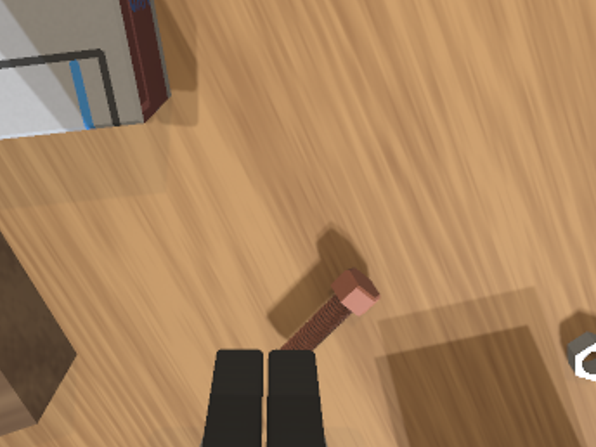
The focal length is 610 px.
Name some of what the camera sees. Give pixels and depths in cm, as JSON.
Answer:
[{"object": "bolt", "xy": [335, 310], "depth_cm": 13.9}]

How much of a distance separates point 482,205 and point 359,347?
46 mm

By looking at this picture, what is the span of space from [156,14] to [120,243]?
0.052m

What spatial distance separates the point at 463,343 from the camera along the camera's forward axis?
150mm

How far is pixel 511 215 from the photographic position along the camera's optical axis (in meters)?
0.137

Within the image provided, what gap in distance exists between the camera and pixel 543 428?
0.160m

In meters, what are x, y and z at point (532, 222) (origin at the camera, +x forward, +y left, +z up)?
(0.137, -0.053, 0.000)

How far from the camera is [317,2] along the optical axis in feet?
0.390

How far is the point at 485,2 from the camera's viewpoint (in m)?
0.119

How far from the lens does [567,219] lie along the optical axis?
137 mm

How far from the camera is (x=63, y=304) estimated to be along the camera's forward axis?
146 millimetres

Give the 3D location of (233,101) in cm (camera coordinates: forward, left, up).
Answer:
(12.7, 1.4, 2.6)

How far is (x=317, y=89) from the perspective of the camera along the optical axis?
0.126 m
